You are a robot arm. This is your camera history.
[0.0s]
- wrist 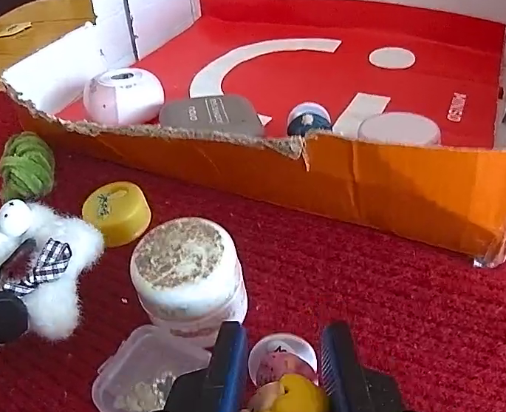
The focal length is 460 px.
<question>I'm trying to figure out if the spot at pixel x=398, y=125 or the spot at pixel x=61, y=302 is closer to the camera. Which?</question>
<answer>The spot at pixel x=61, y=302.</answer>
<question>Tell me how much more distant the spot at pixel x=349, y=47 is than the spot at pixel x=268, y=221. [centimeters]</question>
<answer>~12.6 cm.</answer>
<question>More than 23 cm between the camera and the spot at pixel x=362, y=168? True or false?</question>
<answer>False.</answer>
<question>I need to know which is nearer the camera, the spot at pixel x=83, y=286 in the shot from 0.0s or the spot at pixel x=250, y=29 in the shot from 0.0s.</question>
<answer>The spot at pixel x=83, y=286 in the shot from 0.0s.</answer>
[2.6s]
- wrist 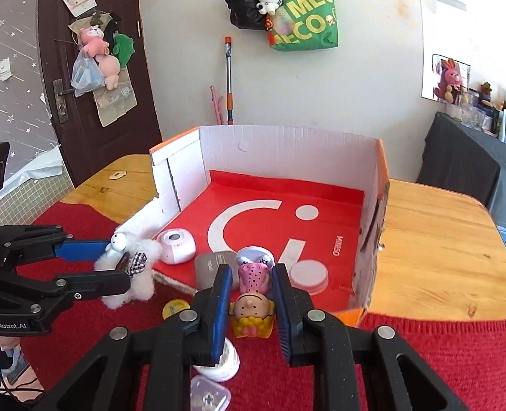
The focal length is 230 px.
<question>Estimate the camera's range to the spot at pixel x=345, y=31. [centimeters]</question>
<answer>~82.7 cm.</answer>
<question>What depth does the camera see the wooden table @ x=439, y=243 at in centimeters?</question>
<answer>~24.4 cm.</answer>
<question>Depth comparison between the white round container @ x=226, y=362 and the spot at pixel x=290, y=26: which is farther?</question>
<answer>The spot at pixel x=290, y=26.</answer>
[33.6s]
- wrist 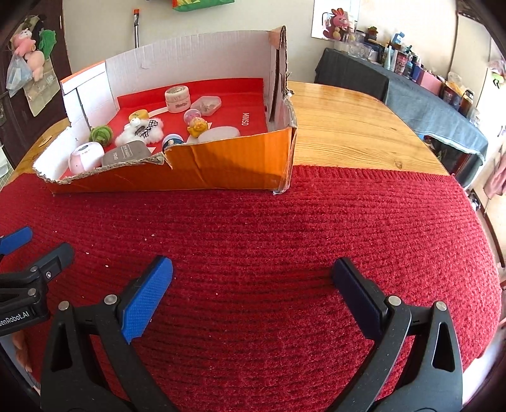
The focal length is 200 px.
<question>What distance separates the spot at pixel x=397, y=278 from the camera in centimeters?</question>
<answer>~10.0 cm.</answer>
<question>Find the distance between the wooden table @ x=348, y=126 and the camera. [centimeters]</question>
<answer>~23.5 cm.</answer>
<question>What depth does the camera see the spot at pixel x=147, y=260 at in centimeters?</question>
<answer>~11.0 cm.</answer>
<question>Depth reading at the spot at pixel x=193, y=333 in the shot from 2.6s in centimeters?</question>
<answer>~6.9 cm.</answer>
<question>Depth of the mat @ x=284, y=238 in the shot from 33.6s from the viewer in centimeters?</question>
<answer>~12.1 cm.</answer>
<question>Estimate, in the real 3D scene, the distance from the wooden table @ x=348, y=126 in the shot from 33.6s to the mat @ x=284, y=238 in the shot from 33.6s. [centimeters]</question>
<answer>~20.5 cm.</answer>
